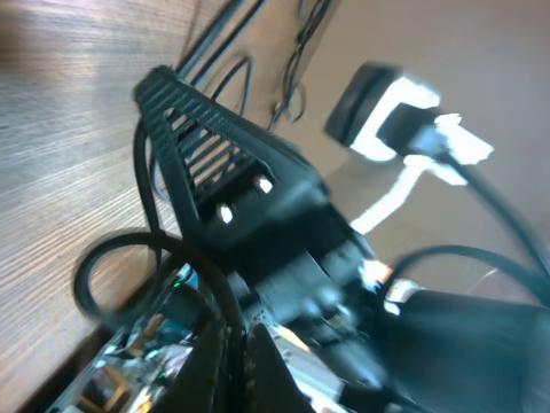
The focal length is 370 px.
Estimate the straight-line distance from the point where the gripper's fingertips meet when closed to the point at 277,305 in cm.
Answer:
6.1

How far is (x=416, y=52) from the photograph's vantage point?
0.854 metres

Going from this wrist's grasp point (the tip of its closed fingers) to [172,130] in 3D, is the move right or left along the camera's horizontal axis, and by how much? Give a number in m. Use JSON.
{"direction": "left", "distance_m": 0.033}

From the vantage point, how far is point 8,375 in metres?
0.256

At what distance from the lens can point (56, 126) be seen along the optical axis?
168 mm

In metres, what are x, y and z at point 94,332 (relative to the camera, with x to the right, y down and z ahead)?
(-0.205, 0.143, 0.402)

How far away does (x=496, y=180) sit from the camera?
900 millimetres

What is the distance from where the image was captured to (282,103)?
830 millimetres

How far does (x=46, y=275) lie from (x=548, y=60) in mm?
970

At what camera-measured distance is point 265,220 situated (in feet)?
0.534

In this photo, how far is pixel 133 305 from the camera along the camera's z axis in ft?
1.694

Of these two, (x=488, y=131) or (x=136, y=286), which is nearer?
(x=136, y=286)

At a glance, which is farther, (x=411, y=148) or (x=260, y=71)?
(x=260, y=71)

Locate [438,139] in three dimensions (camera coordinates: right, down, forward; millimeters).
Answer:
(70, -29, 168)

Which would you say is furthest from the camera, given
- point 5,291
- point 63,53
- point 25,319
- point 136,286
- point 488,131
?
point 488,131

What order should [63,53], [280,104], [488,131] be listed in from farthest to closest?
[488,131] > [280,104] > [63,53]

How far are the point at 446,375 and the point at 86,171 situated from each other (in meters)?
0.213

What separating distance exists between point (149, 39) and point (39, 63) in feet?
0.260

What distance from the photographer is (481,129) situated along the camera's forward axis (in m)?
0.874

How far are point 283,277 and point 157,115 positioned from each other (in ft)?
0.280

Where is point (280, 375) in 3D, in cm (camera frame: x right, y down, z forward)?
(0.1, 3.0, 6.6)

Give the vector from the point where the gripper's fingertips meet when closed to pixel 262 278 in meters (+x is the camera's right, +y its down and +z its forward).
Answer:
(0.005, -0.005, 0.058)

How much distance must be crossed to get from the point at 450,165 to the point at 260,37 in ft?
0.993

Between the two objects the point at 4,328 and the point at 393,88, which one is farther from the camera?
the point at 4,328

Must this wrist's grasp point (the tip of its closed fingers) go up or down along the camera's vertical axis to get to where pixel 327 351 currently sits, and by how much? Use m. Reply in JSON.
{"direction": "down", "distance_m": 0.043}

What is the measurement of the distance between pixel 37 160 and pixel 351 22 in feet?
2.797

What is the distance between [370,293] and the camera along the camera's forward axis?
0.196 metres
